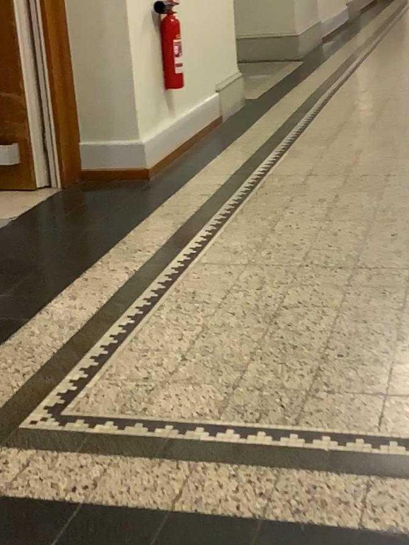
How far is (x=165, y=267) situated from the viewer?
364cm

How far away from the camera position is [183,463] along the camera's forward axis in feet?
7.48

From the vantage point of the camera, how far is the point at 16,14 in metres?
4.63

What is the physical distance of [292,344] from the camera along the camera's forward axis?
2885 millimetres

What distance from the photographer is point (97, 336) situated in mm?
3047

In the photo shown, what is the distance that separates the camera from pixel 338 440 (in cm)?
233

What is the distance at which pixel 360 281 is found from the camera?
3353mm

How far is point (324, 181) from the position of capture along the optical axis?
15.4 ft

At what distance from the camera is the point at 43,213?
454 cm
